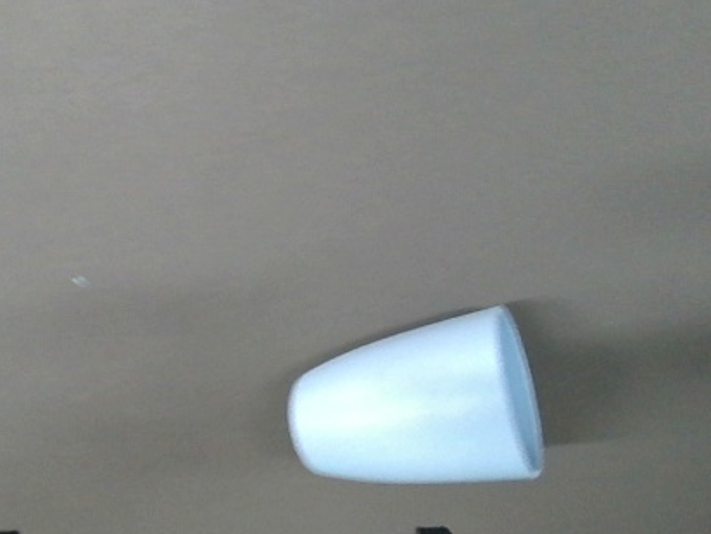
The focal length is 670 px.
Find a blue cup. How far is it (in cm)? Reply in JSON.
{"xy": [418, 403], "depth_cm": 29.3}
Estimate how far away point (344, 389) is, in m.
0.322
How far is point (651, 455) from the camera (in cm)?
33.3
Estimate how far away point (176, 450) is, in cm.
42.0
